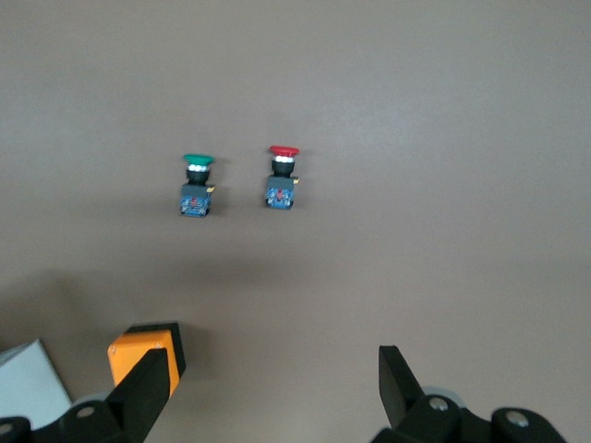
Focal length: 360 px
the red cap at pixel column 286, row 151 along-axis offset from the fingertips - 29.7 centimetres.
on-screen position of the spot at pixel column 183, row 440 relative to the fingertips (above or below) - Below.
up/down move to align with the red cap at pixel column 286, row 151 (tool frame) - 11.5 centimetres up.
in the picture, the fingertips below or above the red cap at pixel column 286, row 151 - Below.
